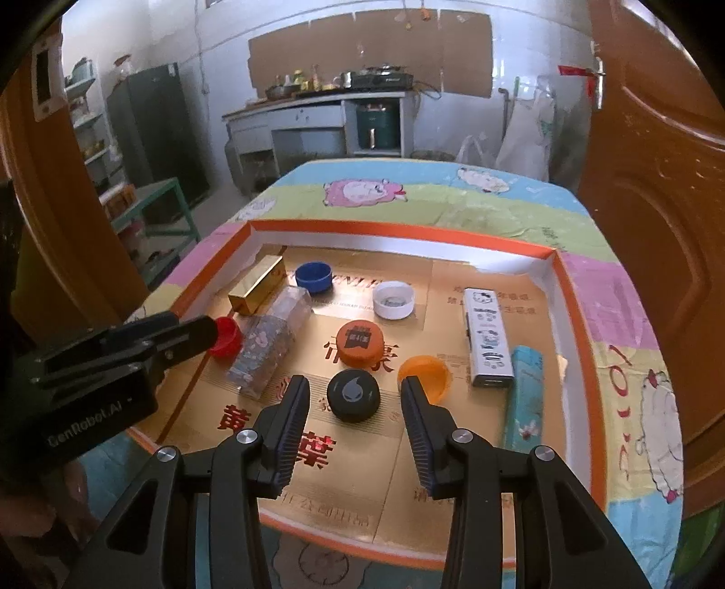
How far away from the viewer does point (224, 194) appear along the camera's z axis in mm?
2250

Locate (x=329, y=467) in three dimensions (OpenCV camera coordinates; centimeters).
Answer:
(-1.5, 8.4, 13.2)

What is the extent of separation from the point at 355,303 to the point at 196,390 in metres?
0.14

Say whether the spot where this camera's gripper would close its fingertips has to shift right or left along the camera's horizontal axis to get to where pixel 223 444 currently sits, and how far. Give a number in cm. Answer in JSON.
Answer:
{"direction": "left", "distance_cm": 4.2}

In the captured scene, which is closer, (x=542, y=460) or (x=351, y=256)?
(x=542, y=460)

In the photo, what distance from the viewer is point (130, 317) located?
0.23 metres

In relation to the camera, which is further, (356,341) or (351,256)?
(351,256)

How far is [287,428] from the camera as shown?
8.4 centimetres

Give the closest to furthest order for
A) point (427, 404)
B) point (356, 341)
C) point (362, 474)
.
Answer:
point (427, 404) → point (362, 474) → point (356, 341)

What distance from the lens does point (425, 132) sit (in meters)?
1.56

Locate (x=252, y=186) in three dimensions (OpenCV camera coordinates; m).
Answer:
(-0.791, -0.929, 1.847)

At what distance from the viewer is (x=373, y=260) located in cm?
24.7

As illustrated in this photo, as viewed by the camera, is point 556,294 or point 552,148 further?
point 552,148

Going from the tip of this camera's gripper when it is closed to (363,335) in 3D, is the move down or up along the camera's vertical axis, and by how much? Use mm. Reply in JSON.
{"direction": "up", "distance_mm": 21}

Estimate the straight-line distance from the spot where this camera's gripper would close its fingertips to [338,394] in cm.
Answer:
2.4

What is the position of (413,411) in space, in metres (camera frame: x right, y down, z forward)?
(0.020, 0.036, 0.094)

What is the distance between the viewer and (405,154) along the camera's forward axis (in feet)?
4.63

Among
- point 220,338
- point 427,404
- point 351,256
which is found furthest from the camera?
point 351,256

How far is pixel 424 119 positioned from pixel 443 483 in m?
1.98

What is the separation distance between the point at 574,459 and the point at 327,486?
14.2cm

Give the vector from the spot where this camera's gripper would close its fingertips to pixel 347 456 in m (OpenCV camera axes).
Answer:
(-0.007, 0.042, 0.007)

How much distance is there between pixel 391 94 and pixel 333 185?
1.17 metres

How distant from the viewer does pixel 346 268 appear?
24.2 centimetres

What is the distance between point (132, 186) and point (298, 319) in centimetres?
150.7

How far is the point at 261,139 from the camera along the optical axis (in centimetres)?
149.8

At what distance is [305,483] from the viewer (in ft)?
0.41

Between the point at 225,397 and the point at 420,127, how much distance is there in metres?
1.94
